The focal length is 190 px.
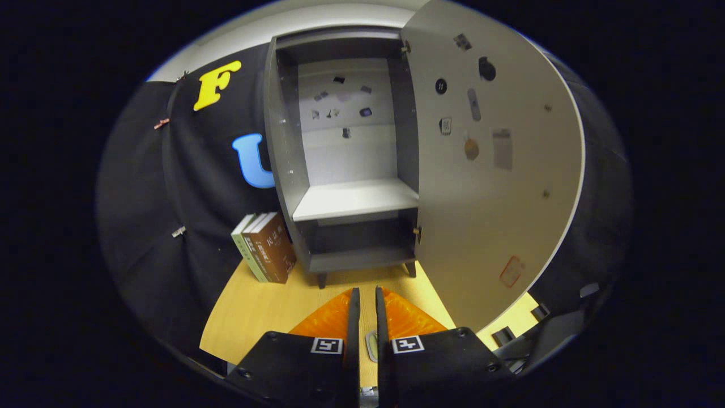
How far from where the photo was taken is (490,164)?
203 millimetres

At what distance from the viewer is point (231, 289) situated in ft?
1.766

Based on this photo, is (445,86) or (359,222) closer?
(445,86)

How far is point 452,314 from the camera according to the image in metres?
0.324

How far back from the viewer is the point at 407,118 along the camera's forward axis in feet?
1.586

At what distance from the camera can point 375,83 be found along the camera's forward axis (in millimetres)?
542

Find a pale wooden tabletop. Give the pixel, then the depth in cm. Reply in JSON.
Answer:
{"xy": [255, 317], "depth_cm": 43.4}

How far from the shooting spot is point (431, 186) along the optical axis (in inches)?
15.48

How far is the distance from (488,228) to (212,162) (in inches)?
40.19

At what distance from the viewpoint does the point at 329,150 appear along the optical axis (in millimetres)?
651

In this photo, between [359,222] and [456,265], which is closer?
[456,265]

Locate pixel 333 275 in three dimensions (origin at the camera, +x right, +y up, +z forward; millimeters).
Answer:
(-124, -277, 652)

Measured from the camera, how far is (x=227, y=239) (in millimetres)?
779

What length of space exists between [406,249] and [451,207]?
31.5cm

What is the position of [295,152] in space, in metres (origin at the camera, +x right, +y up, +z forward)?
(-0.223, 0.214, 0.527)

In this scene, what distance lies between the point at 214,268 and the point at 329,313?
3.510 ft

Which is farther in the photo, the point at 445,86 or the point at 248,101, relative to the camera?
the point at 248,101

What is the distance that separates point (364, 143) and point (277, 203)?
1.618ft
